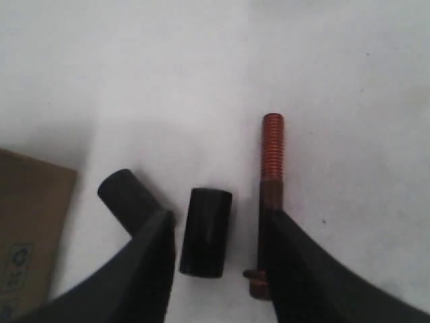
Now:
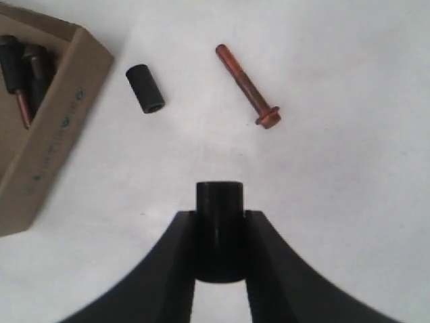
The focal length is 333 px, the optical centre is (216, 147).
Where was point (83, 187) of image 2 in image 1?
out of view
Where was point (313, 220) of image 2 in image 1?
out of view
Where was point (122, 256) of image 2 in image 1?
out of view
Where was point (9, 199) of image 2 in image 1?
out of view
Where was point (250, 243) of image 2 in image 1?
on the gripper
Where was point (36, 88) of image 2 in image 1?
out of view
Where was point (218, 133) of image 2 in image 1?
hidden
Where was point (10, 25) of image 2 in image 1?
out of view
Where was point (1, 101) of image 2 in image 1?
out of view
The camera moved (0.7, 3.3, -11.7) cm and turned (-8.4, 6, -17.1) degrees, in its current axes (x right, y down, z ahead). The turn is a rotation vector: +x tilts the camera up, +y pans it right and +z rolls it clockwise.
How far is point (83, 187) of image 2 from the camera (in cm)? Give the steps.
Match in image 1: out of view, so can't triangulate
Estimated depth ≈ 27.0 cm
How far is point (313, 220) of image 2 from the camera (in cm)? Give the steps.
Match in image 1: out of view, so can't triangulate
Estimated depth ≈ 26.1 cm
